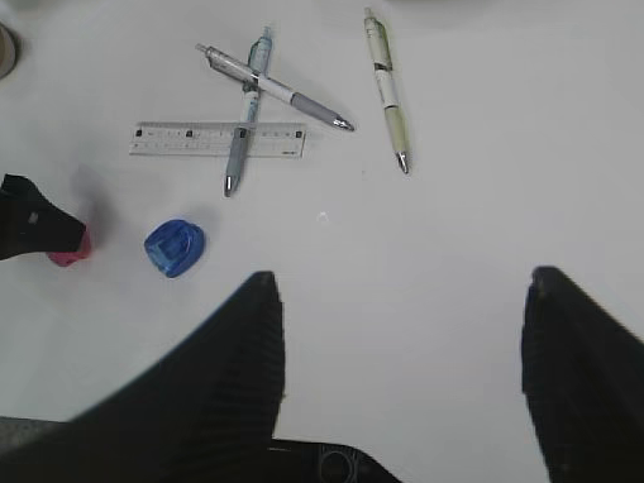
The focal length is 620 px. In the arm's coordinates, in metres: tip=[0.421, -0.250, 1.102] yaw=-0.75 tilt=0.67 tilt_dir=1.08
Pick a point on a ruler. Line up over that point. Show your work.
Ruler: at (206, 139)
Spot straight below the gripper: (482, 292)
Gap right in the picture ≈ -0.223 m
Gap up in the picture ≈ 0.125 m
Picture right, in the arm's axes = (cos(yaw), sin(yaw)) = (cos(-0.75), sin(-0.75)) = (0.732, -0.682)
Picture up, in the arm's axes = (-sin(yaw), cos(yaw)) = (0.682, 0.732)
Move = gap right × picture right + gap up × picture up = -0.223 × (0.732, -0.682) + 0.125 × (0.682, 0.732) = (-0.078, 0.244) m
Goal = tip + move = (0.421, -0.250) + (-0.078, 0.244) = (0.343, -0.006) m
Length of the move = √((-0.078)² + 0.244²) = 0.256 m
Lined up before the move (within 0.02 m)? 0.256 ≥ 0.02, so no
